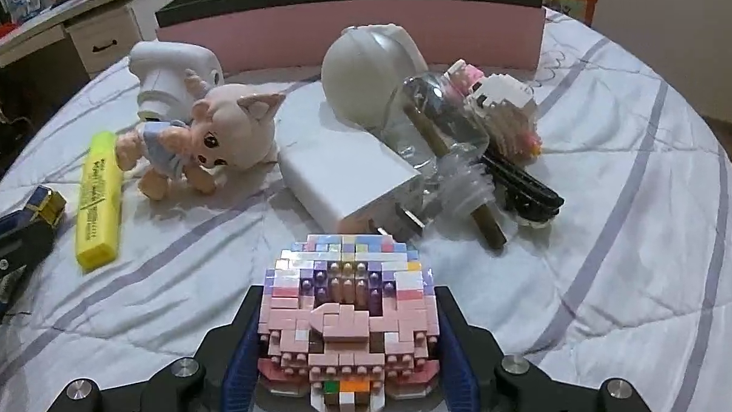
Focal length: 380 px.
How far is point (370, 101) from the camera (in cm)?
15.3
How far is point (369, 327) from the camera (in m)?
0.094
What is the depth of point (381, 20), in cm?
22.2
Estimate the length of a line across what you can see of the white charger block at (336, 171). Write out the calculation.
Actual size ~ 4.1 cm
Endpoints: (305, 207), (370, 134)
Apparent size = sqrt((370 - 305)**2 + (207 - 134)**2) = 98 px
